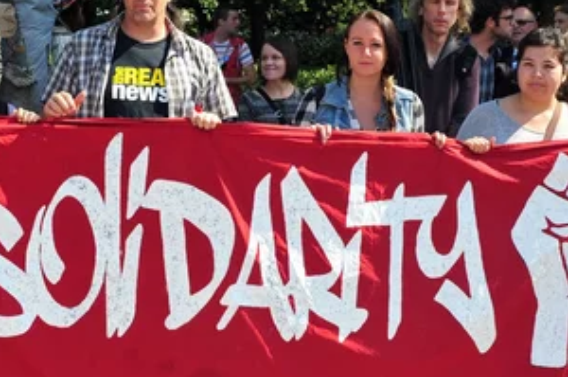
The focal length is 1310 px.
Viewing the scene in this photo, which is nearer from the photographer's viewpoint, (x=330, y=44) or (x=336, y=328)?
(x=336, y=328)

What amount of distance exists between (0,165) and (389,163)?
4.66ft

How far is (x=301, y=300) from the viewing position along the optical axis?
15.8 feet

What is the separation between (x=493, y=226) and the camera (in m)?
4.91

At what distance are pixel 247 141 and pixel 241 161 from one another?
0.26 ft

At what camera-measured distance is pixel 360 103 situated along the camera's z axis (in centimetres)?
509

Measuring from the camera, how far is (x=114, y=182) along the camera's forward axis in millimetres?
4759

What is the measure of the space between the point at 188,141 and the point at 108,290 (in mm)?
615

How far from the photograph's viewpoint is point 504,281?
16.1 feet

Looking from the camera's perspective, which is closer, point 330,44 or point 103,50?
point 103,50

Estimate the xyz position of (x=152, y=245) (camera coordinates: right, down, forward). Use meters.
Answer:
(-0.48, 0.21, 4.78)

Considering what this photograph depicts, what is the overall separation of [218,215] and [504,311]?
112 cm

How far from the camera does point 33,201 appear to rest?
15.5ft

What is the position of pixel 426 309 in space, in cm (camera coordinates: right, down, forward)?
(53, 45, 486)

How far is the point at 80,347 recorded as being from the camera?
4.73 meters

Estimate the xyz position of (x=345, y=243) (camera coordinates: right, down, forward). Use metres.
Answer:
(0.23, 0.20, 4.86)

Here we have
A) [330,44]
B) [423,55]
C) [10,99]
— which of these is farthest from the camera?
[330,44]

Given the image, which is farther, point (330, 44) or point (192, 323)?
point (330, 44)

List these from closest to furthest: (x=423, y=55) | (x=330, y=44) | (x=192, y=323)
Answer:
(x=192, y=323), (x=423, y=55), (x=330, y=44)

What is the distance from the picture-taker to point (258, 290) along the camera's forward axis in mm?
4808

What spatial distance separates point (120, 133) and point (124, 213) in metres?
0.29

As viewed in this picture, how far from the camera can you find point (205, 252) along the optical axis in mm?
4794

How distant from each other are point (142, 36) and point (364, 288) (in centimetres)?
126
